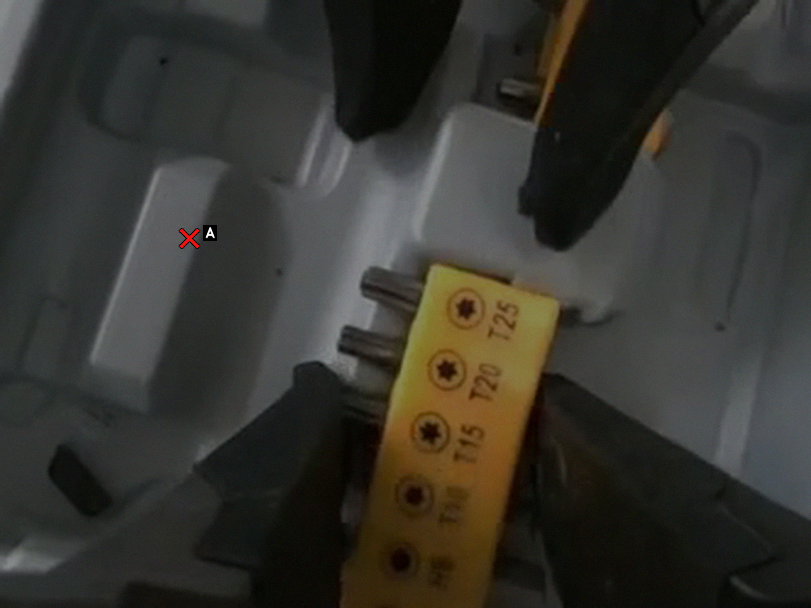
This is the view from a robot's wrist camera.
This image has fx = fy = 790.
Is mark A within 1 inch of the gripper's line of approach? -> No.
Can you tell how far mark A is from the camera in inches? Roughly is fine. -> I'd estimate 4 inches.
